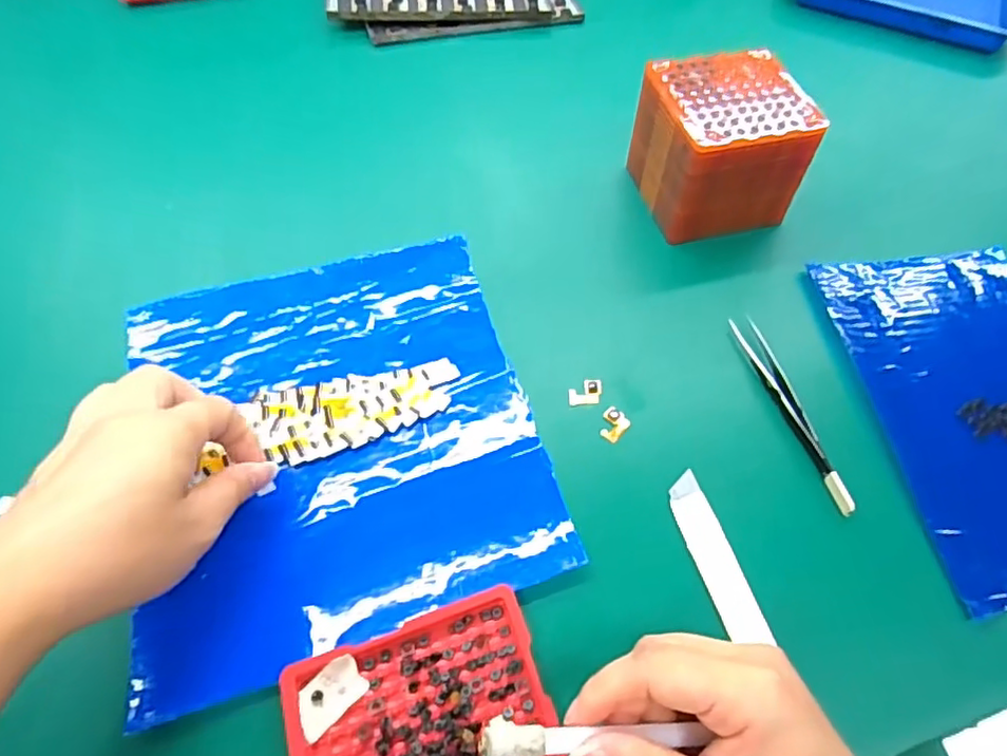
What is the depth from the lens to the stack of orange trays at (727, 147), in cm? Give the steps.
Edges: (629, 142), (822, 141)
Real span across the view ≈ 12.6 cm
Span in pixels = √((822 - 629)² + (142 - 141)²) = 193 px
Focal length ≈ 650 px
Depth = focal length · real span / span in pixels = 650 · 12.6 / 193 = 42.4 cm
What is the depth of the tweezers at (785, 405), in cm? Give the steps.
Edges: (732, 319), (851, 515)
Real span across the view ≈ 12.7 cm
Span in pixels = √((851 - 732)² + (515 - 319)²) = 229 px
Depth = focal length · real span / span in pixels = 650 · 12.7 / 229 = 36.0 cm
